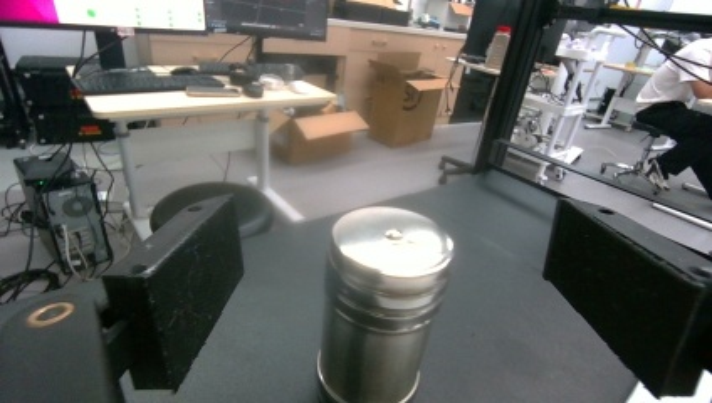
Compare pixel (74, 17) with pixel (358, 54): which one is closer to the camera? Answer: Pixel (74, 17)
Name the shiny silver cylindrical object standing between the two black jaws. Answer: A metal canister
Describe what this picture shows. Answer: A shiny metal canister stands on a dark surface between two black gripper jaws, with a desk, cardboard boxes and a seated person in the lab behind it.
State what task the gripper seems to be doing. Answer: Reaching to grasp a metal canister
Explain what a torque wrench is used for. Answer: A torque wrench is used to tighten bolts or nuts to a specific torque.
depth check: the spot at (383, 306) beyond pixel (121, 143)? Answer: No
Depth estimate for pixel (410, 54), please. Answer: 9.4 ft
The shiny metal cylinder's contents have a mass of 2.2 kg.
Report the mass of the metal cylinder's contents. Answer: The contents of the metal cylinder have a mass of 2.2 kg.
